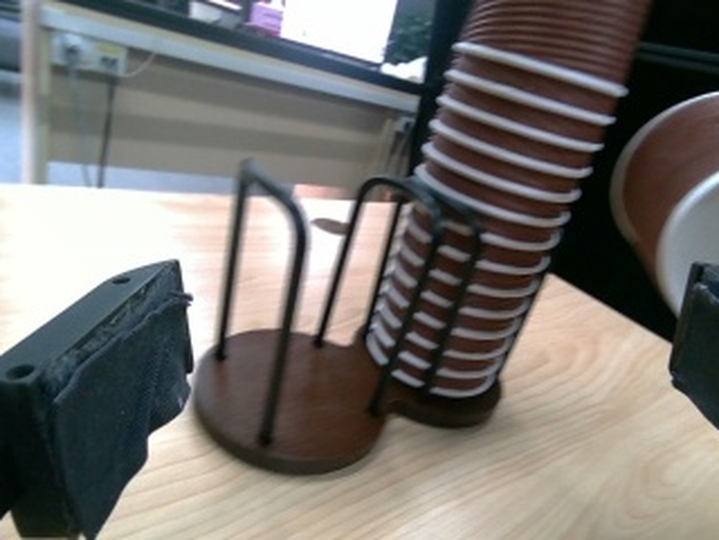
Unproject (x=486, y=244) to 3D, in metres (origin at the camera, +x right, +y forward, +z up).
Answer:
(0.065, 0.249, 0.013)

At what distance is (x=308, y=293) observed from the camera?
397mm

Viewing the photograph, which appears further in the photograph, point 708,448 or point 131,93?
point 131,93

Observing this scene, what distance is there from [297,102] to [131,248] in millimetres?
1419

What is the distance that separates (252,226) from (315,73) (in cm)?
131.4

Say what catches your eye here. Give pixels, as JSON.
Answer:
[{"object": "holder", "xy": [286, 394]}]

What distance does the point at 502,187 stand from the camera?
23.5 cm

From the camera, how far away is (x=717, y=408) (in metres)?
0.08

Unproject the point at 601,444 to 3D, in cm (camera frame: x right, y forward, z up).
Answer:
(16.1, 31.6, -11.6)

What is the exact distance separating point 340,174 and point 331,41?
0.59 metres

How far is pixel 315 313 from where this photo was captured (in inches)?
14.60

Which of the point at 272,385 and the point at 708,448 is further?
the point at 708,448

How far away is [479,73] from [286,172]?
1.63 meters

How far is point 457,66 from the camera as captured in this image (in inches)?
9.79

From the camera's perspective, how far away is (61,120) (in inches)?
52.71

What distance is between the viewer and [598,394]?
0.37 m

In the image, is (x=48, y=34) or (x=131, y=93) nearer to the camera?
(x=48, y=34)

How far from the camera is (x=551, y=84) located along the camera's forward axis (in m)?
0.22
